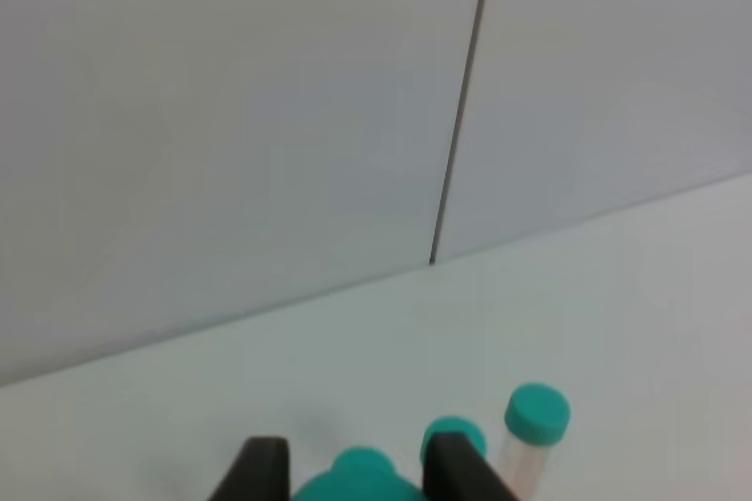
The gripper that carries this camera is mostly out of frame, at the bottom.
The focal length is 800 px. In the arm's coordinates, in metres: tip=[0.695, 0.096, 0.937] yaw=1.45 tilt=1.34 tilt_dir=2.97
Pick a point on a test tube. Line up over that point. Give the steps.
Test tube: at (538, 410)
Going straight down, the gripper lands: below the picture
Error right in the picture ≈ 0.073 m
Error up in the picture ≈ 0.095 m
Picture right, in the arm's axes = (cos(yaw), sin(yaw)) = (cos(1.45), sin(1.45)) = (0.121, 0.993)
Picture up, in the arm's axes = (-sin(yaw), cos(yaw)) = (-0.993, 0.121)
Move = error right × picture right + error up × picture up = 0.073 × (0.121, 0.993) + 0.095 × (-0.993, 0.121) = (-0.086, 0.084) m
New position = tip + move = (0.695, 0.096) + (-0.086, 0.084) = (0.609, 0.180) m
Distance to move = √((-0.086)² + 0.084²) = 0.120 m
Lined up before moving (within 0.02 m)? 0.120 ≥ 0.02, so no
